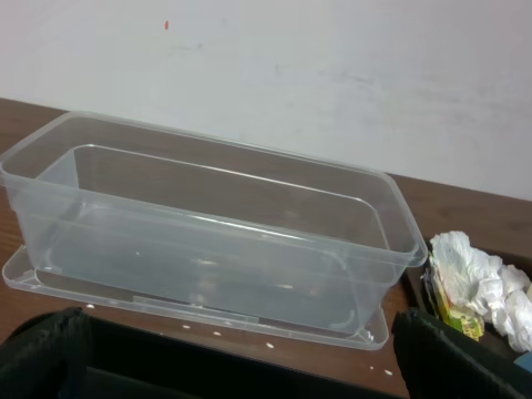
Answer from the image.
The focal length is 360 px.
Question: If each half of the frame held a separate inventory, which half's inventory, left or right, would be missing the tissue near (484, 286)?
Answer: Left

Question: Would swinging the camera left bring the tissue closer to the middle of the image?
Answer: No

